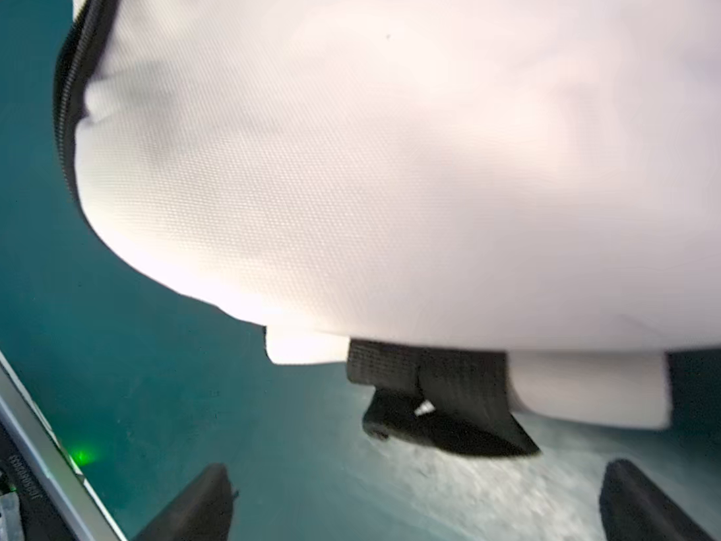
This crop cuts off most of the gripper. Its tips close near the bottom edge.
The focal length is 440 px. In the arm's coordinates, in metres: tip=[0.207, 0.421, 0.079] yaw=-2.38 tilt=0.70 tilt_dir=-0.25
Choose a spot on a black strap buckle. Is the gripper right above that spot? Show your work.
Black strap buckle: at (437, 402)
Spot straight below the gripper: (484, 429)
Gap right in the picture ≈ -0.003 m
Gap up in the picture ≈ 0.015 m
Picture right, in the arm's axes = (cos(yaw), sin(yaw)) = (cos(-2.38), sin(-2.38)) = (-0.724, -0.690)
Picture up, in the arm's axes = (-sin(yaw), cos(yaw)) = (0.690, -0.724)
Move = gap right × picture right + gap up × picture up = -0.003 × (-0.724, -0.690) + 0.015 × (0.690, -0.724) = (0.013, -0.009) m
New position = tip + move = (0.207, 0.421) + (0.013, -0.009) = (0.220, 0.412) m
Length of the move = √(0.013² + (-0.009)²) = 0.016 m
Lined up (within 0.02 m)? 0.016 < 0.02, so yes
